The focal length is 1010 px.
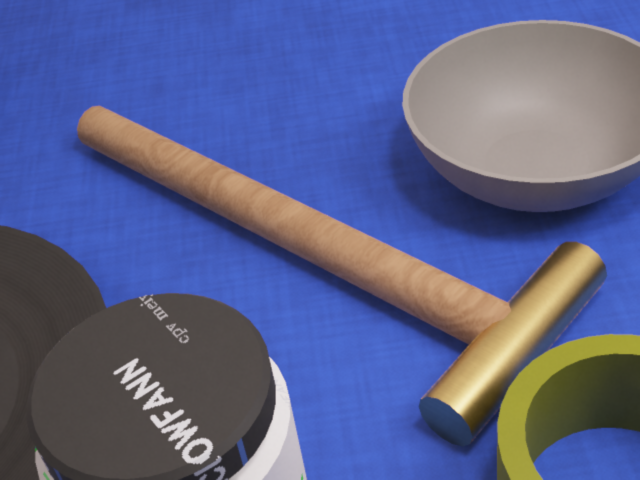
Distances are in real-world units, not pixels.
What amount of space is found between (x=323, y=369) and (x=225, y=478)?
7.52 inches

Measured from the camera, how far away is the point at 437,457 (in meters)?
0.42

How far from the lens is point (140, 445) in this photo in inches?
10.57

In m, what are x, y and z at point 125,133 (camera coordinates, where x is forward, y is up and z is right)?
(0.568, 0.060, -0.109)

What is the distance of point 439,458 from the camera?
41.9cm

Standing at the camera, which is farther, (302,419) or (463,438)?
(302,419)

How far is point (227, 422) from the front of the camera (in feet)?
0.89

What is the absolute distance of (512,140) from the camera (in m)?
0.56

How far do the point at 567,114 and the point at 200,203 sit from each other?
0.688 feet

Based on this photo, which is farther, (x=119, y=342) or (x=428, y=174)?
(x=428, y=174)

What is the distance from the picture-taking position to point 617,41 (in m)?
0.54

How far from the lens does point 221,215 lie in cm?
53.4

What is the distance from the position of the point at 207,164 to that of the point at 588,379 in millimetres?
237

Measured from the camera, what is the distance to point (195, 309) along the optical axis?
303mm

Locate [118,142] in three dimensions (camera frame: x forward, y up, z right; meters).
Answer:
(0.568, 0.055, -0.113)

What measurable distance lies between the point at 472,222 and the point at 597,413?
138 millimetres

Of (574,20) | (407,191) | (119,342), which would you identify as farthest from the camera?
(574,20)
